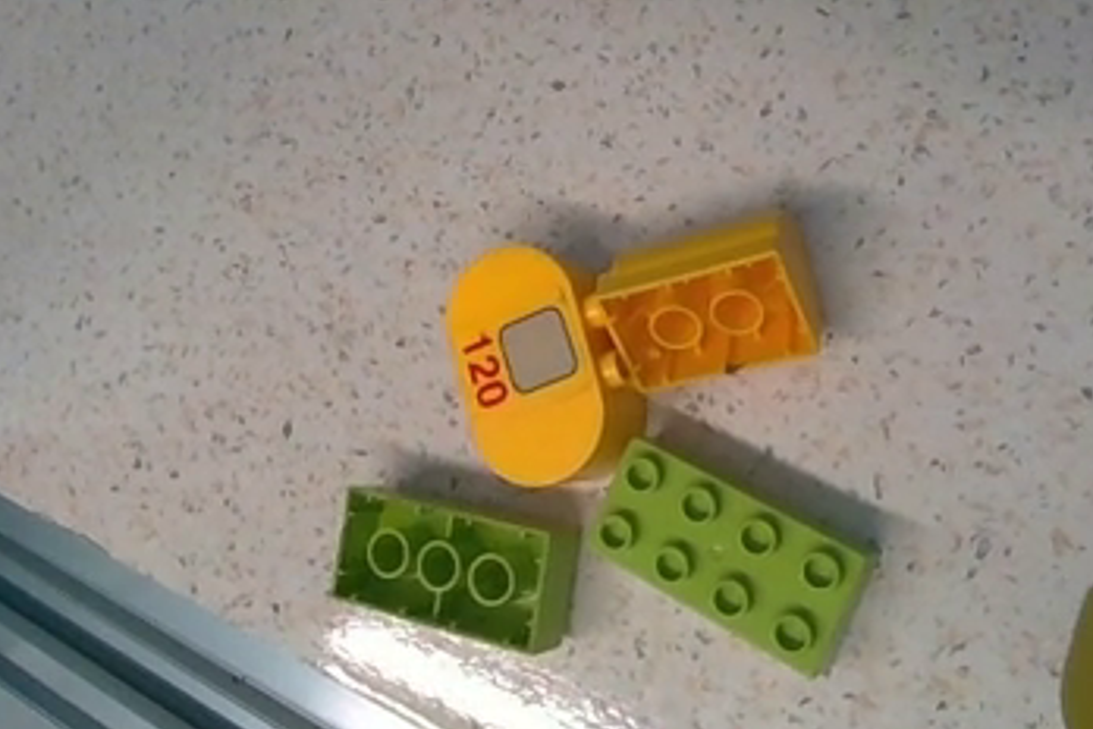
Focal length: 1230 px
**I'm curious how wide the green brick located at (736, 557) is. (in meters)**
roughly 0.029 m

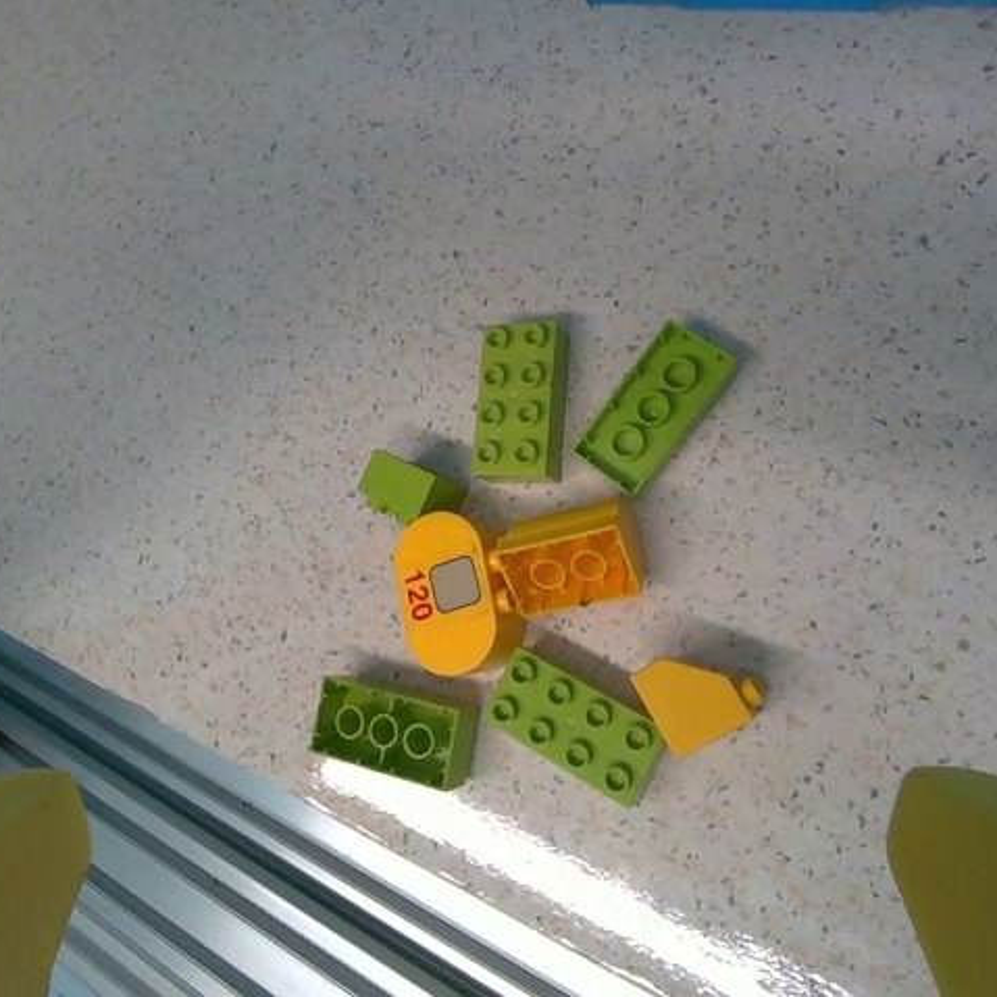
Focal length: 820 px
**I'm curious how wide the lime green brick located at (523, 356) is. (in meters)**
roughly 0.035 m

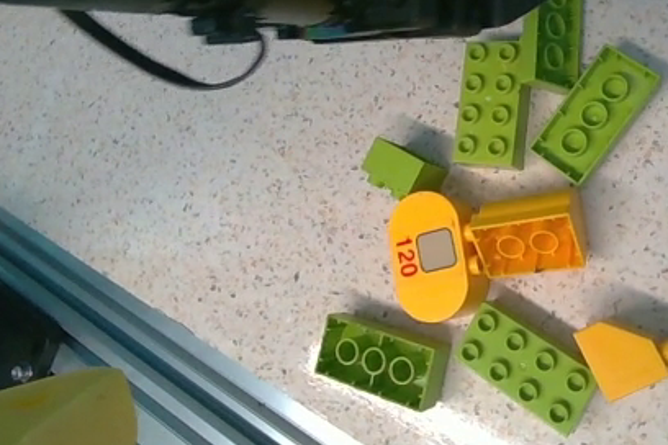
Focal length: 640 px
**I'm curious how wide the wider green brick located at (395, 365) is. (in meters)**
roughly 0.035 m

